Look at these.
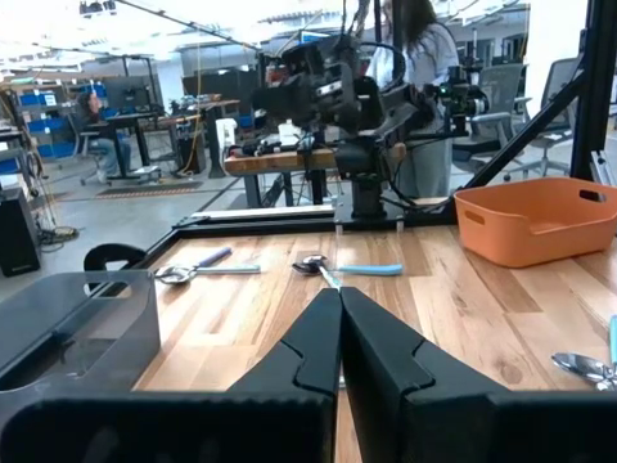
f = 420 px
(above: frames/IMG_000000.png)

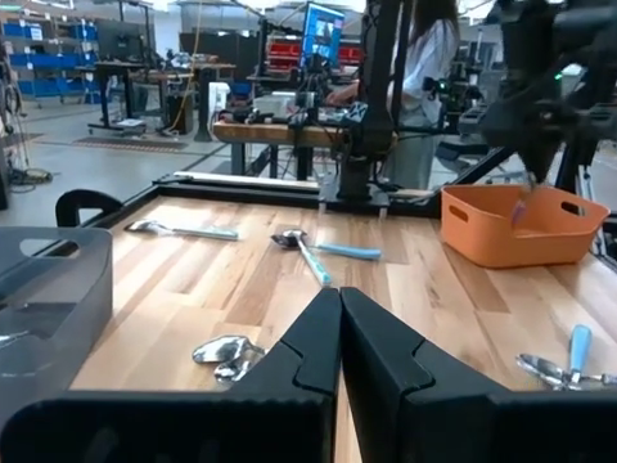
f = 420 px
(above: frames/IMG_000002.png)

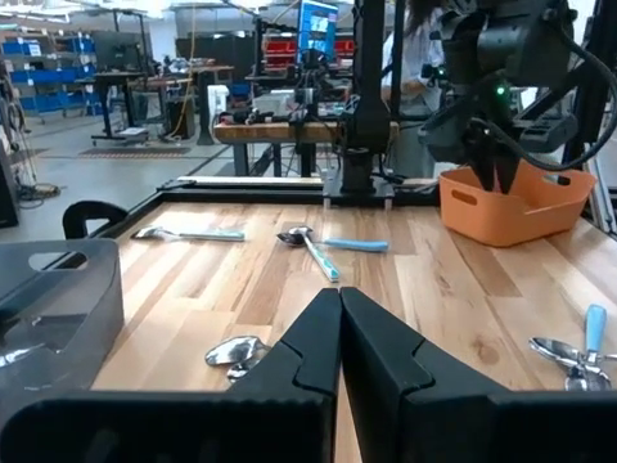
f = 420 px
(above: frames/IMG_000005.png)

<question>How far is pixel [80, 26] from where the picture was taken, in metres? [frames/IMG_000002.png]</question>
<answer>4.62 meters</answer>
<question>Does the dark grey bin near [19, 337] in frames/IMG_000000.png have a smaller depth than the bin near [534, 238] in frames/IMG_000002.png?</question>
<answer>yes</answer>
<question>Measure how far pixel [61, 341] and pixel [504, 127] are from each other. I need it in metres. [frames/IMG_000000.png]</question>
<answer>3.37 meters</answer>
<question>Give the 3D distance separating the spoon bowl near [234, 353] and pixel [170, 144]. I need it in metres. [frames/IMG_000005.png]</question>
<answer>5.38 meters</answer>
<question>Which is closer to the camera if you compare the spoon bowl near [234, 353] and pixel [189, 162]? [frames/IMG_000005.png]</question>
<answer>the spoon bowl near [234, 353]</answer>
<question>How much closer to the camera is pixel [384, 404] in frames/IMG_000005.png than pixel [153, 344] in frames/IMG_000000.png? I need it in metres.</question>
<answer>0.35 meters</answer>
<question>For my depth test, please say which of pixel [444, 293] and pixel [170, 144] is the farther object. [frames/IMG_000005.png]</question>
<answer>pixel [170, 144]</answer>
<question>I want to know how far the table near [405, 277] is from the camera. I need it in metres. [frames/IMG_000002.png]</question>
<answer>0.52 meters</answer>
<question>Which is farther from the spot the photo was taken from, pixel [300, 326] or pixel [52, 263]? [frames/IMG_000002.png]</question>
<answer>pixel [52, 263]</answer>
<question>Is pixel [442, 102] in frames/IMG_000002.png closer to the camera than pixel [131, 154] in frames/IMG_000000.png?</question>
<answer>yes</answer>
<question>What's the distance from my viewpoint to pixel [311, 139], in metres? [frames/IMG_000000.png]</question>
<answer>1.90 meters</answer>
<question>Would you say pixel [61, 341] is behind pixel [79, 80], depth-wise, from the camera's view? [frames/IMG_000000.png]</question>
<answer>no</answer>
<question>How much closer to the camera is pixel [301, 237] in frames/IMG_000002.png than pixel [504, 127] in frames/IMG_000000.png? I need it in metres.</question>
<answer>2.58 meters</answer>
